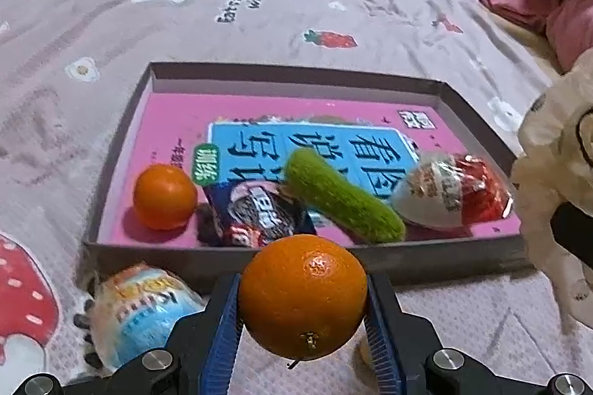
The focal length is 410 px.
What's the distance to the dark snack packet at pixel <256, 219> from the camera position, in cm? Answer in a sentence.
The distance from the camera to the dark snack packet at pixel <256, 219> is 21.3 cm.
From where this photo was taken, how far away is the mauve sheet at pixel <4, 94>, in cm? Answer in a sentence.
From the lens, the mauve sheet at pixel <4, 94> is about 30.1 cm away.
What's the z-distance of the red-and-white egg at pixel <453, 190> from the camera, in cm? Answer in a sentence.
Relative to the camera, the red-and-white egg at pixel <453, 190> sits at a depth of 23.5 cm.
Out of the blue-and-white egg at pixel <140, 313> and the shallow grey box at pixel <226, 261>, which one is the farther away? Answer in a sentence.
Comparing the shallow grey box at pixel <226, 261> and the blue-and-white egg at pixel <140, 313>, the more distant object is the shallow grey box.
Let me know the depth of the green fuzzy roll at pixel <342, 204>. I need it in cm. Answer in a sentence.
From where the picture was taken, the green fuzzy roll at pixel <342, 204> is about 20.2 cm away.
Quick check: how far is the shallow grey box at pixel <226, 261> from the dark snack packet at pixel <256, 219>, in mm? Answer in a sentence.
The distance from the shallow grey box at pixel <226, 261> to the dark snack packet at pixel <256, 219> is 30 mm.
